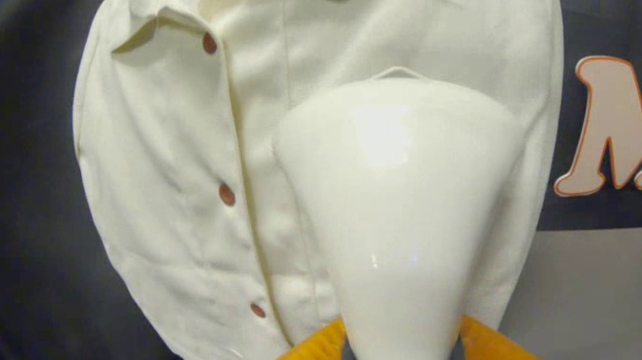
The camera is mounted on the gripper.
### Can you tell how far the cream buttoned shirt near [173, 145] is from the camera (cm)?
18.0 centimetres.

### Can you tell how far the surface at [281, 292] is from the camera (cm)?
19.0 centimetres.

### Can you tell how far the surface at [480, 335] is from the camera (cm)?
9.4 centimetres.

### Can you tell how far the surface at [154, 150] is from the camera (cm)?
18.8 centimetres.

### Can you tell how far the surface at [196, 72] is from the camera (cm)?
15.9 centimetres.

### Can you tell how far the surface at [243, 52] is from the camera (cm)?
14.2 centimetres.

